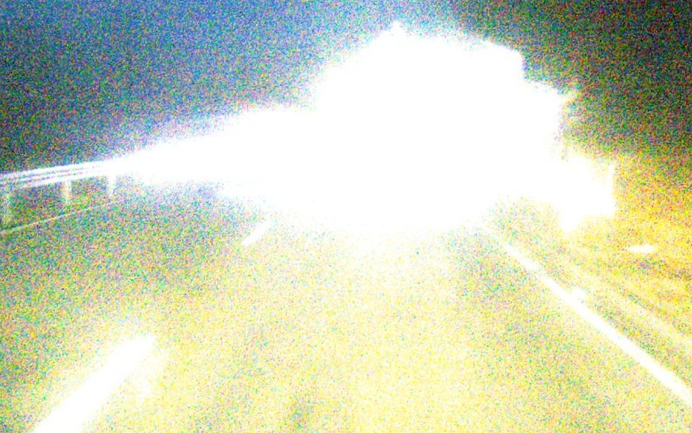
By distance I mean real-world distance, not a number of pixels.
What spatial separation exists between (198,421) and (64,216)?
1602 centimetres

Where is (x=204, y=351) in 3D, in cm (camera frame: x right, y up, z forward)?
(-93, -84, 886)

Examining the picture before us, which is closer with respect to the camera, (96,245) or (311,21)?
(96,245)

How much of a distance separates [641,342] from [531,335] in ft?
2.57

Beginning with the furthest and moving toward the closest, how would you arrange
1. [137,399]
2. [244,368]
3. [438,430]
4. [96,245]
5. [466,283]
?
[96,245] > [466,283] > [244,368] > [137,399] > [438,430]

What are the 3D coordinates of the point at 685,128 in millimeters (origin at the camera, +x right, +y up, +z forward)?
(6334, 1565, 24295)

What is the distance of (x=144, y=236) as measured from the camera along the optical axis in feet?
60.1

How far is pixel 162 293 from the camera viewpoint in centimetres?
1187

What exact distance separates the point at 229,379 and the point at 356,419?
1.16m

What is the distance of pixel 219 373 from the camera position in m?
8.00

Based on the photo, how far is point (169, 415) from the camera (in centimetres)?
699

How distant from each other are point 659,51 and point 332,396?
621 inches

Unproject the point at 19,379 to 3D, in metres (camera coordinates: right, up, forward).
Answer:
(-1.90, -0.90, 7.80)

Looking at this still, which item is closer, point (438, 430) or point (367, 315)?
point (438, 430)

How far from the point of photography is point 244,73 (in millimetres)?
62192

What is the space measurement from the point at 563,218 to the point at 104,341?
34.6ft

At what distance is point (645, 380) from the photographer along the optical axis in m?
7.90

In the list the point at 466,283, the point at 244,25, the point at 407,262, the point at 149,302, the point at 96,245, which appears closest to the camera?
the point at 149,302

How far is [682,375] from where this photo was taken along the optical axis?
805cm

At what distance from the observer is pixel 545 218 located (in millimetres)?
18435

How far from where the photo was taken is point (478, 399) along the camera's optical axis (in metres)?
7.33

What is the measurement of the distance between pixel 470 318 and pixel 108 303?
2987mm

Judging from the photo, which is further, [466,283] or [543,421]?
[466,283]
